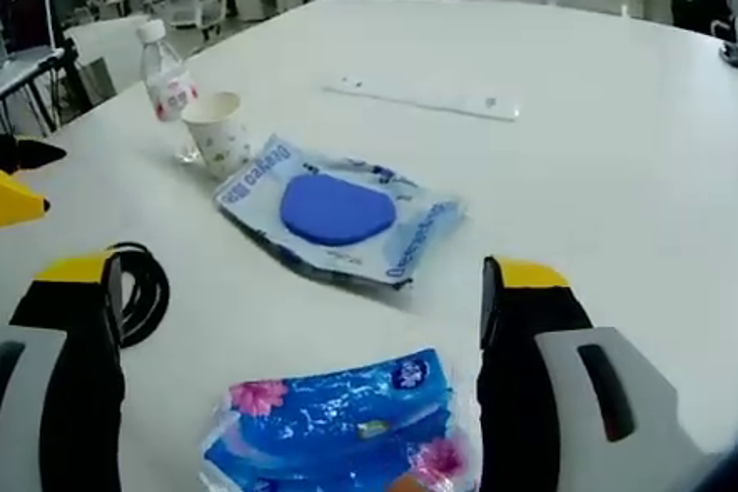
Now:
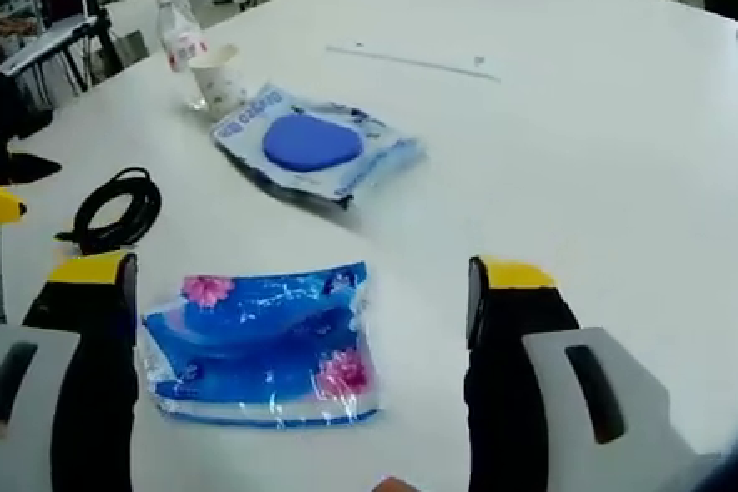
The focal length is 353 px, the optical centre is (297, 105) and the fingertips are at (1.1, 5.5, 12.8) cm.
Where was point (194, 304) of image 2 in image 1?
[247, 416]
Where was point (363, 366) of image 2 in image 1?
[457, 453]
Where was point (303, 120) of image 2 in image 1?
[321, 182]
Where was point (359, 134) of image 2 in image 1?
[389, 197]
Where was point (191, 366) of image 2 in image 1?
[261, 482]
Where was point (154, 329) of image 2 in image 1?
[218, 458]
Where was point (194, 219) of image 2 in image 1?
[214, 306]
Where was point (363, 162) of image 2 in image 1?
[404, 233]
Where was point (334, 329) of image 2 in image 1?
[417, 424]
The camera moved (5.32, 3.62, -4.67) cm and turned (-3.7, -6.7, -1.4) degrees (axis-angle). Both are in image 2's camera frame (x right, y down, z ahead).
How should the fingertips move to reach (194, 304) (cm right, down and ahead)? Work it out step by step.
Match in image 1: (247, 416)
Lens distortion: large, but it has little effect on this depth
Without the rotation = (247, 416) rotated by (3.7, 6.7, 1.4) degrees = (283, 374)
Disparity in x = 283 − 194 = 89 px
Pixels from centre = 283 − 297 = -14 px
Depth = (focal length × move right − pixels from centre × move ahead) ÷ disparity = (353 × 5.32 − (-14) × (-4.67)) ÷ 89 = (1877.96 − 65.38) ÷ 89 = 1812.58 ÷ 89 = 20.4 cm
Right of the camera ≈ -6.9 cm
Down from the camera ≈ 13.5 cm
Offset = (right, down, depth) − fingertips = (-6.9, 13.5, 20.4) − (1.1, 5.5, 12.8) = (-8.0, 8.0, 7.6) cm
Is that point where the fingertips would close? no
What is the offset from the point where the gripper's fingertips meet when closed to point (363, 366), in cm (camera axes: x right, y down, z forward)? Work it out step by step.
Match in image 1: (457, 453)
Lens distortion: too large to triangulate
Depth by eye ≈ 14.8 cm
Right of the camera ≈ 3.5 cm
Down from the camera ≈ 13.9 cm
Offset = (right, down, depth) − fingertips = (3.5, 13.9, 14.8) − (1.1, 5.5, 12.8) = (2.4, 8.4, 2.0) cm
Is that point where the fingertips would close? no
